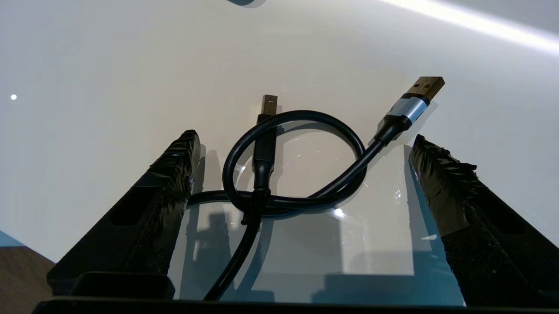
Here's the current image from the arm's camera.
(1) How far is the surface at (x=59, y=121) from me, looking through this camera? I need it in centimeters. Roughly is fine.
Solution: 14 cm
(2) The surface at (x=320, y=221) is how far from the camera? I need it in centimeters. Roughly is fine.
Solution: 13 cm
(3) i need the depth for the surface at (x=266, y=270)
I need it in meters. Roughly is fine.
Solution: 0.13 m
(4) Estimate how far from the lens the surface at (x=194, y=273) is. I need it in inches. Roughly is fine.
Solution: 5 in
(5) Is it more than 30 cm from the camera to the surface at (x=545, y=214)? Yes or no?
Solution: no
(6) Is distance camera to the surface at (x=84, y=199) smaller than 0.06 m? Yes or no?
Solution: no
